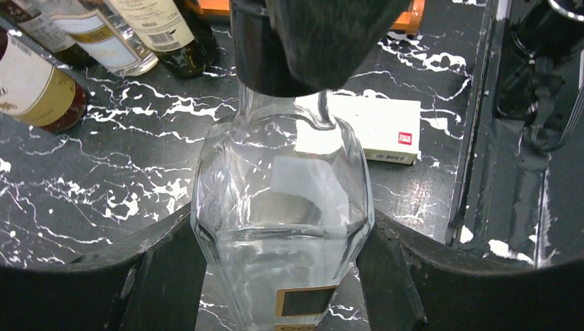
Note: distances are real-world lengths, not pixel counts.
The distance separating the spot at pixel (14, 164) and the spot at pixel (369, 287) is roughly 45.2 cm.
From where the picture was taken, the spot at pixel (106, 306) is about 6.1 cm away.
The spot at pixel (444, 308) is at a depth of 6.4 cm.
